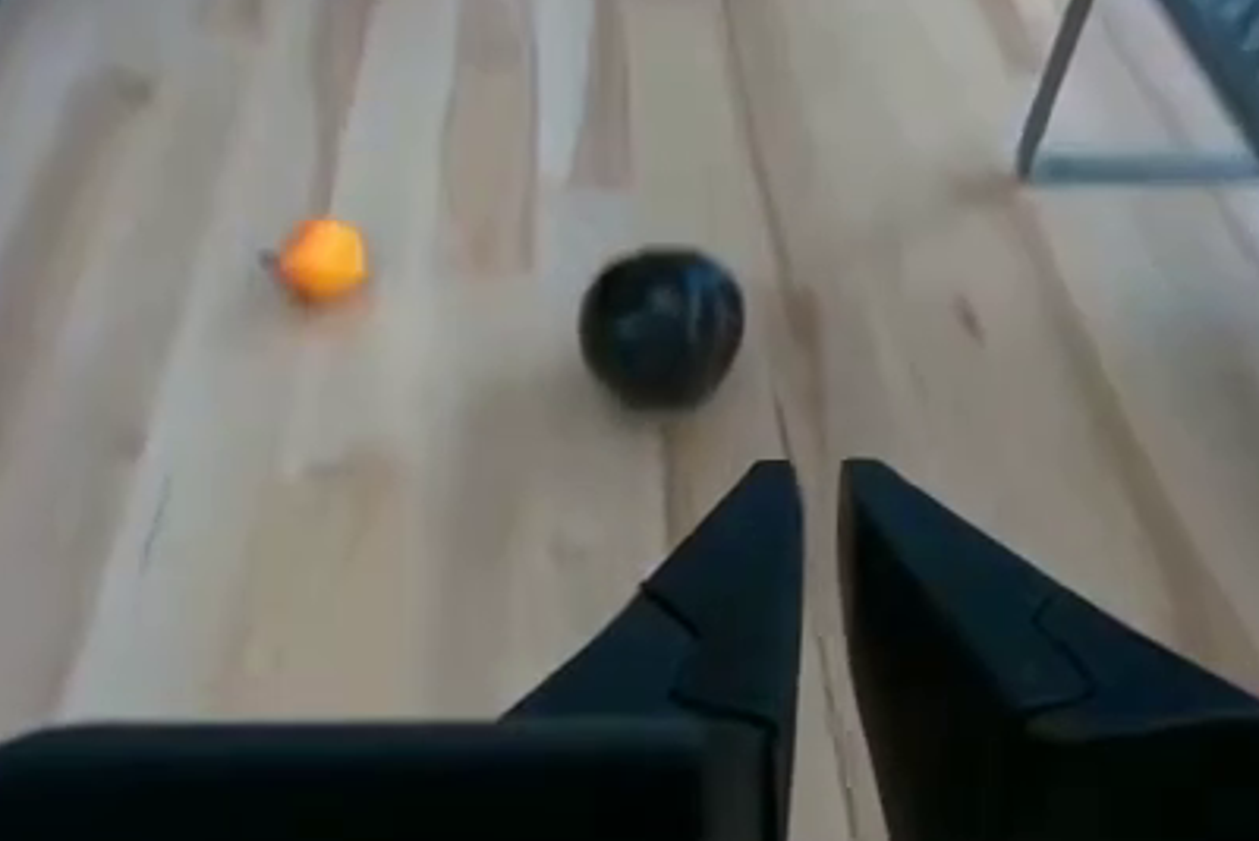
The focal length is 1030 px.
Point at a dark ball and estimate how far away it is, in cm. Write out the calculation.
Pixel: (665, 303)
Opposite edges: (580, 329), (741, 329)
Span in the image = 741 - 580 = 161 px
True span ≈ 5.5 cm
Depth = focal length * true span / span in the image = 1030 * 5.5 / 161 = 35.2 cm
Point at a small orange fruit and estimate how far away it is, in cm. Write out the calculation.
Pixel: (322, 263)
Opposite edges: (291, 292), (354, 229)
Span in the image = sqrt((354 - 291)^2 + (292 - 229)^2) = 89 px
True span ≈ 3.4 cm
Depth = focal length * true span / span in the image = 1030 * 3.4 / 89 = 39.3 cm
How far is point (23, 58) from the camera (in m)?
0.497
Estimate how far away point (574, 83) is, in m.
0.510
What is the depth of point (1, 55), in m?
0.497
